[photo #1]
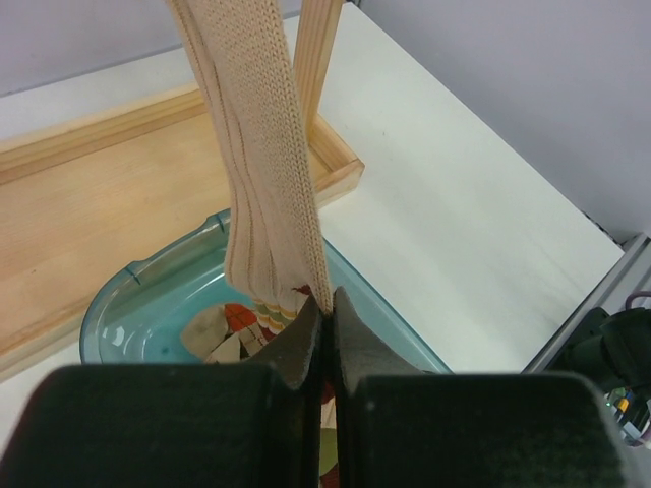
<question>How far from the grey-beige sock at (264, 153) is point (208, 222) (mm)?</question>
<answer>Approx. 320 mm.</answer>
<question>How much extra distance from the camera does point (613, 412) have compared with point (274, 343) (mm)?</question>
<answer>Approx. 406 mm.</answer>
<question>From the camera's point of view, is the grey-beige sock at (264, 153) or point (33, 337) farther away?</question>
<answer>Point (33, 337).</answer>
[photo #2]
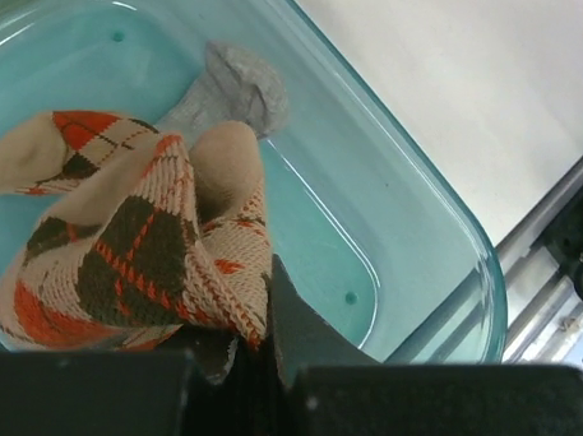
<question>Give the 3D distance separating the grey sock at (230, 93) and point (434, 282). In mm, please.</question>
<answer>Approx. 200 mm.</answer>
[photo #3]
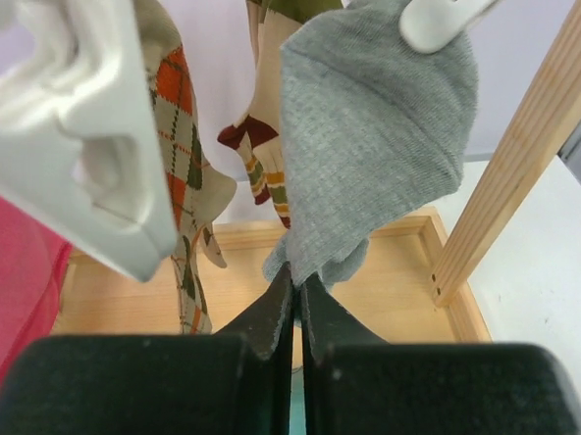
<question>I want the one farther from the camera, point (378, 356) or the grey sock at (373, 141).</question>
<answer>The grey sock at (373, 141).</answer>
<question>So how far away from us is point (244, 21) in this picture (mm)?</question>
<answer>Approx. 498 mm.</answer>
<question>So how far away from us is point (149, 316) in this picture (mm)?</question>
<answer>Approx. 514 mm.</answer>
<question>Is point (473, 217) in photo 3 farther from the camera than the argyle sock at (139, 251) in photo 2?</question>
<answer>Yes.</answer>
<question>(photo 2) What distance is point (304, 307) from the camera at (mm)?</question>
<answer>Approx. 108 mm.</answer>
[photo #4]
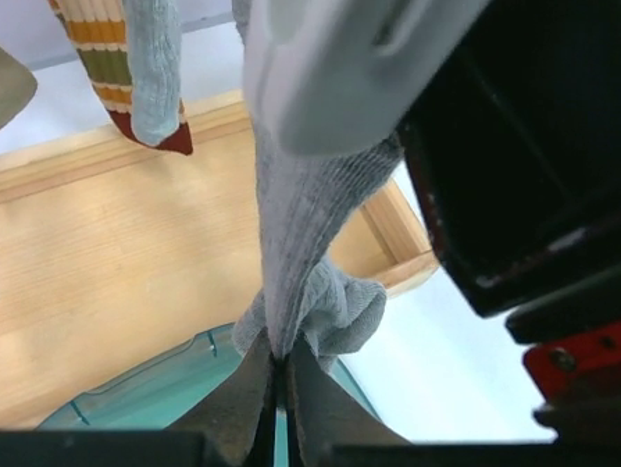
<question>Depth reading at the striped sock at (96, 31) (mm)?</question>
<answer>Approx. 193 mm.</answer>
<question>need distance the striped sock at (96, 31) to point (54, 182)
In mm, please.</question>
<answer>Approx. 338 mm.</answer>
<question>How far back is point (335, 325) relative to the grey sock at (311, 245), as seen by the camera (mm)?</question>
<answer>Approx. 39 mm.</answer>
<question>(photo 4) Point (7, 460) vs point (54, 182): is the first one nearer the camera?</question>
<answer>Yes.</answer>
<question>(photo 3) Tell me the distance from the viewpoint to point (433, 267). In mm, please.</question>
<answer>Approx. 523 mm.</answer>
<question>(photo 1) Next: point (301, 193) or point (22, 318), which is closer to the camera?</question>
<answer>Point (301, 193).</answer>
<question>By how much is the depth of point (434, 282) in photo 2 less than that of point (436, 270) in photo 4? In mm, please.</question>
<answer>118 mm.</answer>
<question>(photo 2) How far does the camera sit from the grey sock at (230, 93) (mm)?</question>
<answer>Approx. 313 mm.</answer>
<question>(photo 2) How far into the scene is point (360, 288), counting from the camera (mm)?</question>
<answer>Approx. 353 mm.</answer>
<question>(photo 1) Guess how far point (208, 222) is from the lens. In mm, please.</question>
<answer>Approx. 414 mm.</answer>
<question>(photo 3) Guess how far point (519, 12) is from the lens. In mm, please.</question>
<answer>Approx. 530 mm.</answer>
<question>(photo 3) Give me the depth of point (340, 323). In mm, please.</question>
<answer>Approx. 89 mm.</answer>
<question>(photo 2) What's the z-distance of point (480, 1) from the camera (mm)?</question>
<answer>Approx. 422 mm.</answer>
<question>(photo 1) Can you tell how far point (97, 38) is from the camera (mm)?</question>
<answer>Approx. 577 mm.</answer>
